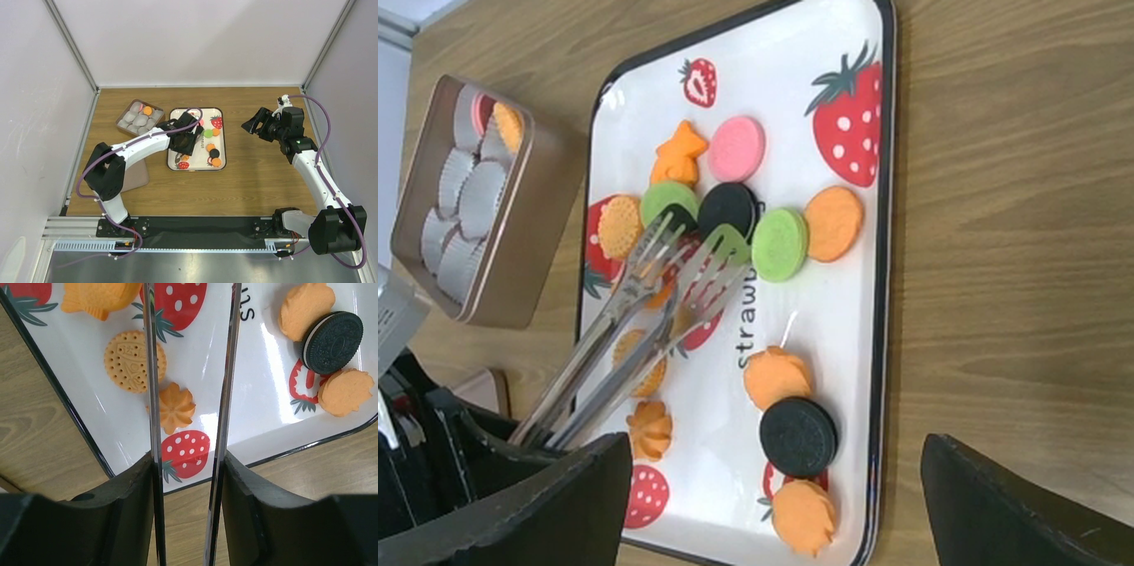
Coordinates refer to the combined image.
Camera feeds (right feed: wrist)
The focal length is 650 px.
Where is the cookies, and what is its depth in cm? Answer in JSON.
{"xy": [778, 245], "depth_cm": 39.0}
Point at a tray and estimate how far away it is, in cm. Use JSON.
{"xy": [861, 325], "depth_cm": 36.0}
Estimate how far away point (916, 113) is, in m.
0.356
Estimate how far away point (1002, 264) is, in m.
0.320
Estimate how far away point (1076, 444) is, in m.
0.292
